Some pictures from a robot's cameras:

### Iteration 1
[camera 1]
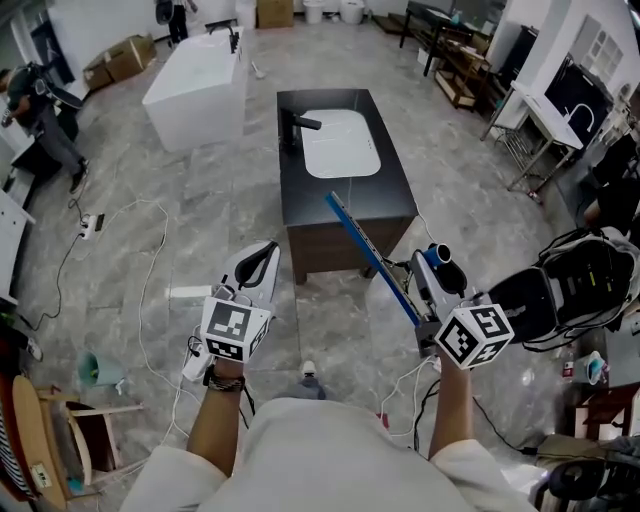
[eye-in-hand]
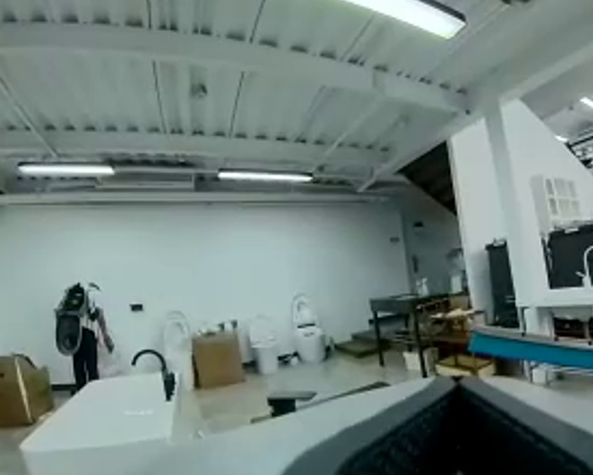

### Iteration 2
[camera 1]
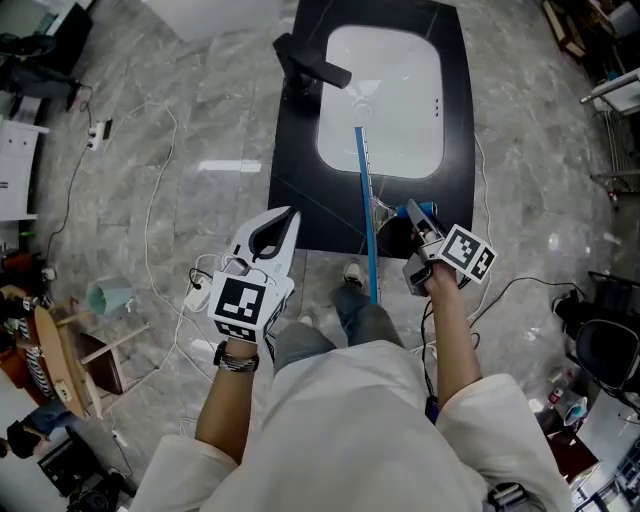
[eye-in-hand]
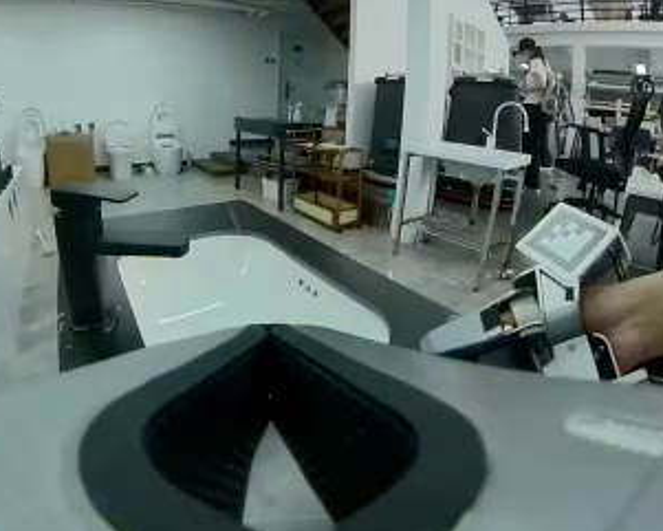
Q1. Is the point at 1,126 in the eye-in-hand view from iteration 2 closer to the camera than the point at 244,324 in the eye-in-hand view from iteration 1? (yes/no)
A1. yes

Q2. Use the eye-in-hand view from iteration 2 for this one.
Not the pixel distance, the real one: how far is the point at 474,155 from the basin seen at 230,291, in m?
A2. about 1.93 m

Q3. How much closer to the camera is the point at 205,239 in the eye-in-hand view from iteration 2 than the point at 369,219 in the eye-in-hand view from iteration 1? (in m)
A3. 5.35 m

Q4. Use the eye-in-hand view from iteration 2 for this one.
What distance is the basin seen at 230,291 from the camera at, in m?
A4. about 0.60 m

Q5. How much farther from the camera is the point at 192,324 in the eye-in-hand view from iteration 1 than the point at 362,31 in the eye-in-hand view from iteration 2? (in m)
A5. 2.43 m

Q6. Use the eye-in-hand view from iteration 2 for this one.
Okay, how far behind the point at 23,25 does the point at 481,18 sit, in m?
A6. about 1.55 m

